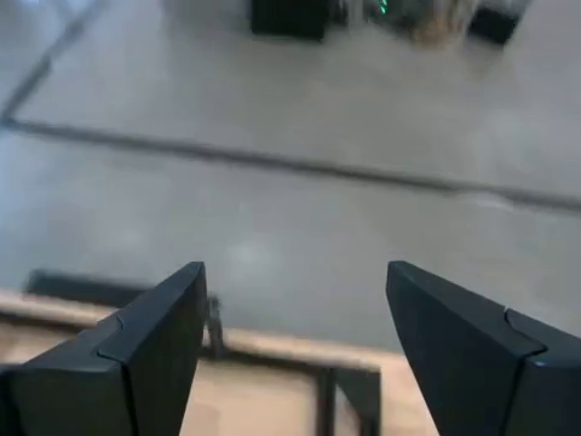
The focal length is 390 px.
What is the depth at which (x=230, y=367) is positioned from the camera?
506 millimetres

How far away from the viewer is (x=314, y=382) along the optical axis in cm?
50.6

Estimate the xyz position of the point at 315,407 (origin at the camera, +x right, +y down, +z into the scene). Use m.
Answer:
(0.030, 0.234, 0.489)

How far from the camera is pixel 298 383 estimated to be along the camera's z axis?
0.505 meters

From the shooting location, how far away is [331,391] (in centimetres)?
48.6

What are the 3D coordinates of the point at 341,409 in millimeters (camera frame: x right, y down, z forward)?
(62, 231, 478)

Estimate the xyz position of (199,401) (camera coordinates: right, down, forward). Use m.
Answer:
(-0.113, 0.226, 0.481)

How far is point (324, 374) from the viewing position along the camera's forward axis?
498 mm

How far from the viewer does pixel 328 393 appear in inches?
19.09

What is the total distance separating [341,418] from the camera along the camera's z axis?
1.551 ft

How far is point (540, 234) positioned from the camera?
1.174 m

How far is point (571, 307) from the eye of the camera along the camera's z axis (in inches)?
40.55
